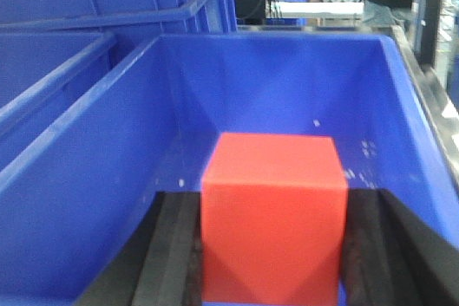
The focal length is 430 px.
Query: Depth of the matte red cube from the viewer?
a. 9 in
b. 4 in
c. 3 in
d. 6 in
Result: b
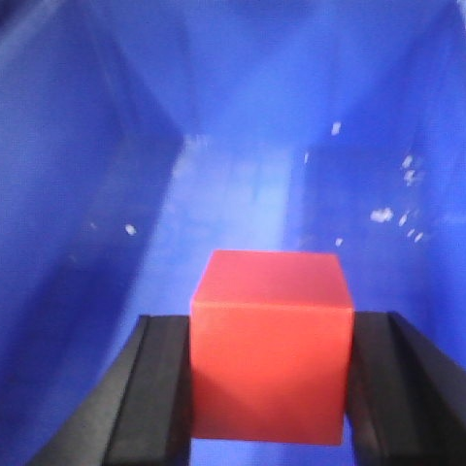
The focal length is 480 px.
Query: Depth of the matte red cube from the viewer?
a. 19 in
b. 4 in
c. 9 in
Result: b
